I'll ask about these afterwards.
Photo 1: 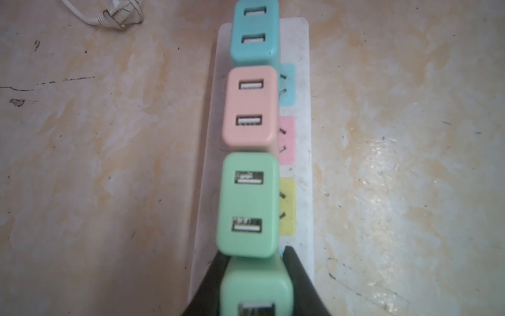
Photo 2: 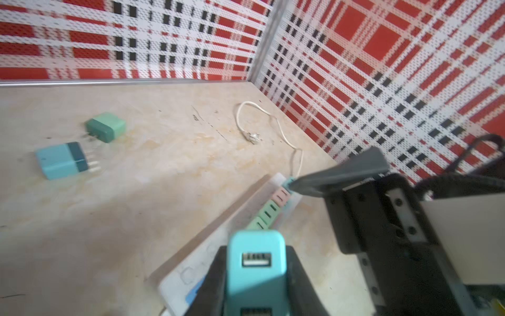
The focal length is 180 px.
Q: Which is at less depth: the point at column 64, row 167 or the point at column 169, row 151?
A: The point at column 64, row 167 is in front.
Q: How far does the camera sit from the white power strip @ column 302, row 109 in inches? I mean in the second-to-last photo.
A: I'd say 5.1 in.
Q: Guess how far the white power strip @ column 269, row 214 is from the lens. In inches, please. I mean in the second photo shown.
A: I'd say 11.0 in.
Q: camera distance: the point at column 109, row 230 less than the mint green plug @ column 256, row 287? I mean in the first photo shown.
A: nope
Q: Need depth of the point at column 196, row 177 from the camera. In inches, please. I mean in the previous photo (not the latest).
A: 6.3 in.
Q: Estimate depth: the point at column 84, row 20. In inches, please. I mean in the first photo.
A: Estimated at 8.8 in.
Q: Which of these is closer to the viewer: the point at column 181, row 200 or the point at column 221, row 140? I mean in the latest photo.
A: The point at column 181, row 200, I think.
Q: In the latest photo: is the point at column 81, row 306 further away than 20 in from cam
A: nope
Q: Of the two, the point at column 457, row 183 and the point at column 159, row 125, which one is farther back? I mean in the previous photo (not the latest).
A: Farther: the point at column 159, row 125
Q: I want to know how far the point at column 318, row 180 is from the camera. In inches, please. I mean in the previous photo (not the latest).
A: Approximately 5.7 in.
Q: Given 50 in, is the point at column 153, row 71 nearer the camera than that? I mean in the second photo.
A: yep
